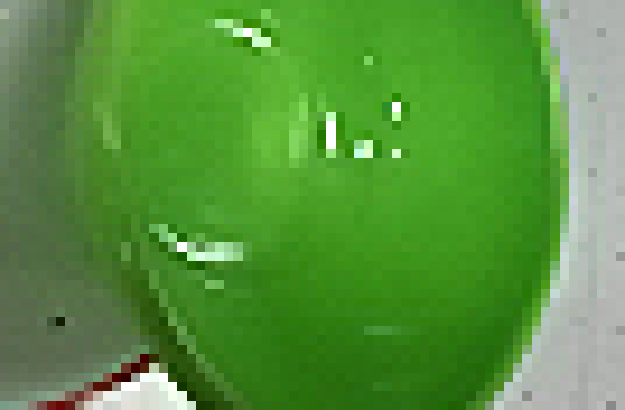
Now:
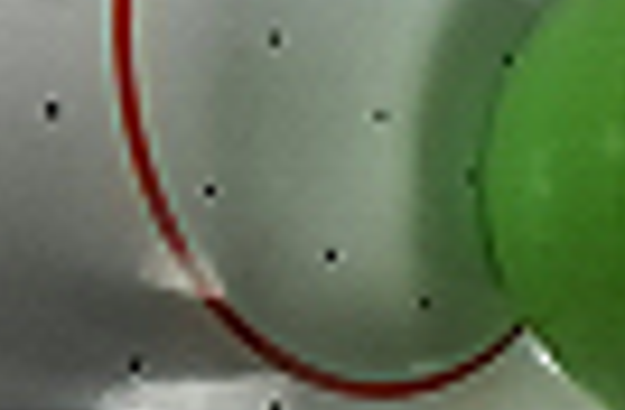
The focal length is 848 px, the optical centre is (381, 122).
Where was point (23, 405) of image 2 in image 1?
out of view
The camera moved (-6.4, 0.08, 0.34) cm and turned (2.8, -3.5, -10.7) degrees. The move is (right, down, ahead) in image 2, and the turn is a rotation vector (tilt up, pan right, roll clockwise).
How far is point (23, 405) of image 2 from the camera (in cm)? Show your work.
In image 1: out of view, so can't triangulate
Depth ≈ 10.4 cm
